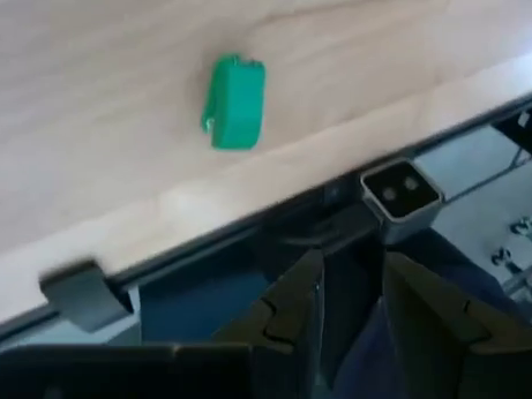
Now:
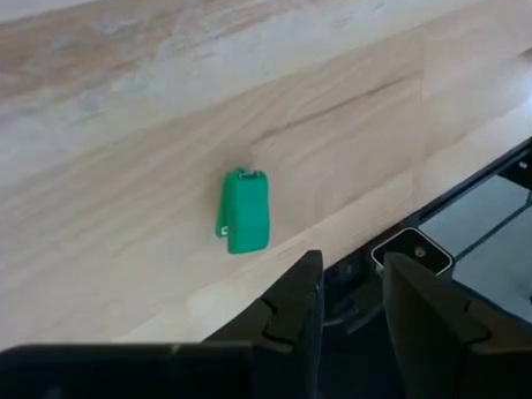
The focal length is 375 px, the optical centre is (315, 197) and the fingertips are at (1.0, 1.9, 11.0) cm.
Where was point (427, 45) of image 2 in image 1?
out of view
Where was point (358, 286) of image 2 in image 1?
[342, 208]
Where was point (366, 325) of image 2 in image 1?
[343, 249]
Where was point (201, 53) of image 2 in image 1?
out of view
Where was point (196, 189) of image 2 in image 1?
[187, 66]
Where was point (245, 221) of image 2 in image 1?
[235, 116]
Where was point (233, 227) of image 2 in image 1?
[221, 121]
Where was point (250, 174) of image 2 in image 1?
[247, 63]
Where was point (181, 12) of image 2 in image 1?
out of view
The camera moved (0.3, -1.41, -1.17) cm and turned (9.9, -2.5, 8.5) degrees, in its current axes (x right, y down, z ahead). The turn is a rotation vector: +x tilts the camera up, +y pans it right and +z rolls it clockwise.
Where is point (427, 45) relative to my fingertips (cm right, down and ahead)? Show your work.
Same point in image 1: out of view, so can't triangulate
Estimated depth ≈ 21.6 cm
Right of the camera = (x - centre x) × depth / focal length = (427 - 315) × 21.6 / 375 = 6.5 cm
Down from the camera = (y - centre y) × depth / focal length = (45 - 197) × 21.6 / 375 = -8.8 cm
From the fingertips = (right, down, depth) - fingertips = (6.5, -8.8, 21.6) - (1.0, 1.9, 11.0) = (5.5, -10.7, 10.6) cm
Between the fingers? no
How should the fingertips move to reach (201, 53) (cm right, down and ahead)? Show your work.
Same point in image 1: out of view, so can't triangulate
Estimated depth ≈ 14.8 cm
Right of the camera = (x - centre x) × depth / focal length = (201 - 315) × 14.8 / 375 = -4.5 cm
Down from the camera = (y - centre y) × depth / focal length = (53 - 197) × 14.8 / 375 = -5.7 cm
From the fingertips = (right, down, depth) - fingertips = (-4.5, -5.7, 14.8) - (1.0, 1.9, 11.0) = (-5.5, -7.6, 3.8) cm
Between the fingers? no
